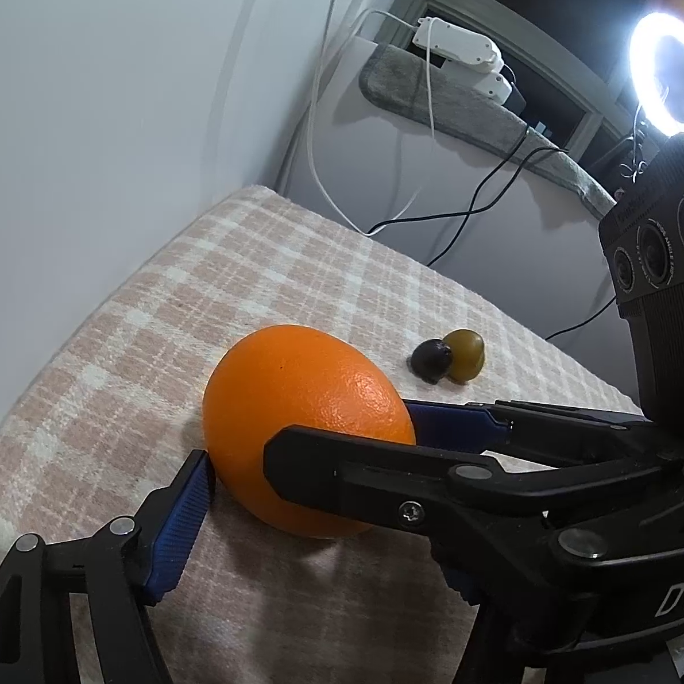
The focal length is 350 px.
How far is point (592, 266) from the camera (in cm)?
40.6
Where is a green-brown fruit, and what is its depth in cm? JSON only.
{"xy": [467, 347], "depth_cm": 21.7}
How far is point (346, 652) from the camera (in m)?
0.098
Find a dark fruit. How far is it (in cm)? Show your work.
Position in the image: (432, 358)
Opposite edges: (418, 345), (445, 375)
Size in pixels = √((445 − 418)² + (375 − 345)²) = 40 px
Actual size ≈ 2.5 cm
Depth = focal length × actual size / size in pixels = 350 × 2.5 / 40 = 21.9 cm
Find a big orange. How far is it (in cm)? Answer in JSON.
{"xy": [285, 376], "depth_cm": 9.9}
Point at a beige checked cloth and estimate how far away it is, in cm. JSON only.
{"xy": [276, 630], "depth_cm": 9.6}
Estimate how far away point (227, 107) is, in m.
0.186
